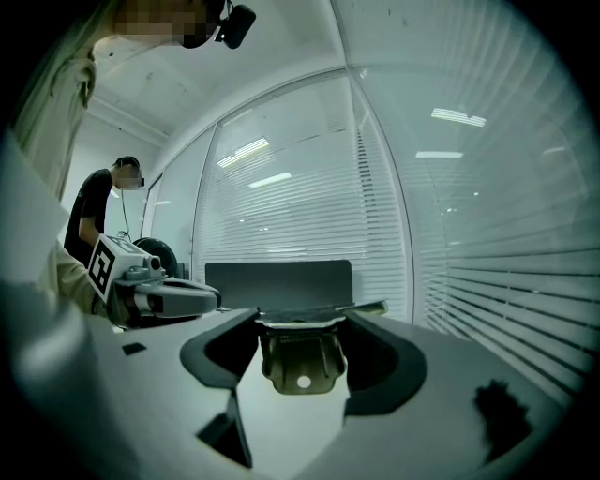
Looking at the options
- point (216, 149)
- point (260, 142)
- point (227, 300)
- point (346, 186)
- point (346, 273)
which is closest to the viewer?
point (346, 273)

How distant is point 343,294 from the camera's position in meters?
0.494

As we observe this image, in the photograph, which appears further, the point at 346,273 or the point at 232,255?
the point at 232,255

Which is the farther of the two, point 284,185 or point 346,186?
point 284,185

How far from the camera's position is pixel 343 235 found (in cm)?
58.0

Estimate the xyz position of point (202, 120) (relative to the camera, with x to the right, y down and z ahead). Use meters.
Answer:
(-1.202, -1.454, 1.225)

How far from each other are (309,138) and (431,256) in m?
0.827

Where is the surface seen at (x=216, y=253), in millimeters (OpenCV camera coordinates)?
(-566, 100, 862)

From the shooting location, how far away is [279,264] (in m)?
0.607

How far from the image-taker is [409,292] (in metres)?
0.450

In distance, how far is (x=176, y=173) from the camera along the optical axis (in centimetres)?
136.8

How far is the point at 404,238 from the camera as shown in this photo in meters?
0.487

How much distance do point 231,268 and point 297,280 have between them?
40.4 cm

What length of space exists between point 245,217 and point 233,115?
3.873 ft

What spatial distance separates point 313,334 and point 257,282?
0.622 m

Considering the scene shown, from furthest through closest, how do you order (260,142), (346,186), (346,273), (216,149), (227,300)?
(216,149) > (260,142) > (227,300) > (346,186) > (346,273)

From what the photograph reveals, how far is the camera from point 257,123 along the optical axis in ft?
2.982

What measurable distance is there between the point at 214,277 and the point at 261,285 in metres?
0.378

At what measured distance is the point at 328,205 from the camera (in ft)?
2.033

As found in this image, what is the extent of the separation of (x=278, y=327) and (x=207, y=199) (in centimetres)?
122.0

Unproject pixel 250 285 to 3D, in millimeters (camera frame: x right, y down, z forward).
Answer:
(-247, 232, 660)

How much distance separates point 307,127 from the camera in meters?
0.725

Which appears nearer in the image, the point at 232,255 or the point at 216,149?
the point at 232,255
